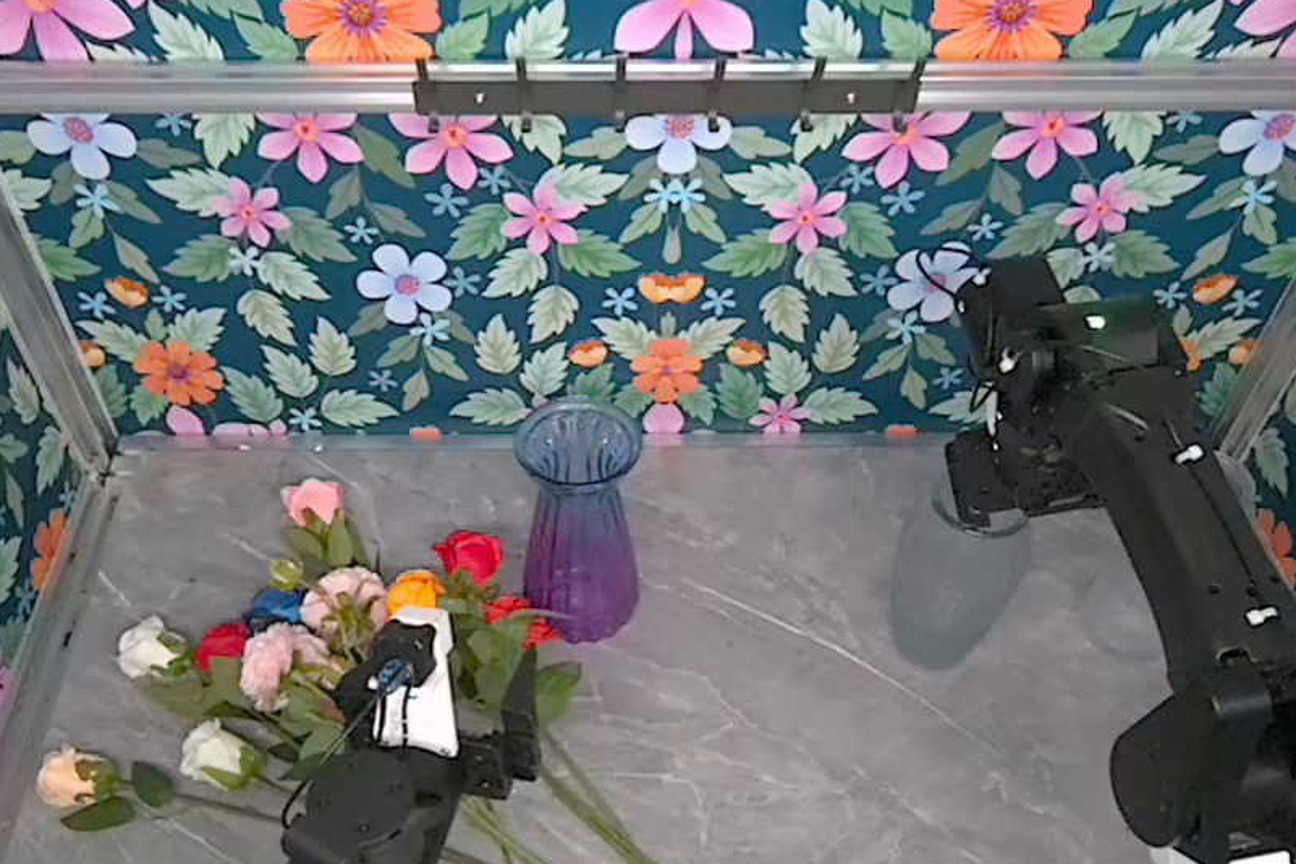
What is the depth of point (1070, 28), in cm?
92.3
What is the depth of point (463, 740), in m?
0.72
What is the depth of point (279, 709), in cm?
98.6
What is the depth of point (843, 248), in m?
1.09
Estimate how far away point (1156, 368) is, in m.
0.66
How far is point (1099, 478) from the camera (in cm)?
66.1
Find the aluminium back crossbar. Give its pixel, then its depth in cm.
(681, 93), 93.8 cm
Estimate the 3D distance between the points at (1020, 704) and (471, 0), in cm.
73.6
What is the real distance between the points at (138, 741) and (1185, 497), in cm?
82.1
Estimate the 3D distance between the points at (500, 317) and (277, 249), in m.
0.21
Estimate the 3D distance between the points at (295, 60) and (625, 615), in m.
0.53
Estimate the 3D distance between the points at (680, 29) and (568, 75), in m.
0.09
